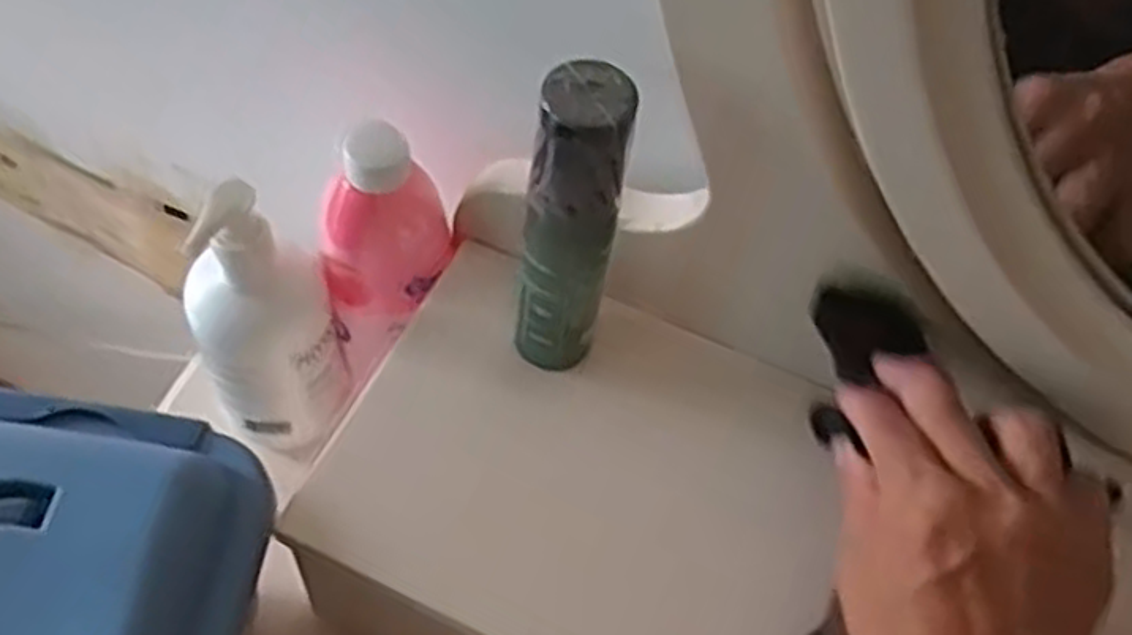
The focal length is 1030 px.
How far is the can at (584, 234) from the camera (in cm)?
41.3
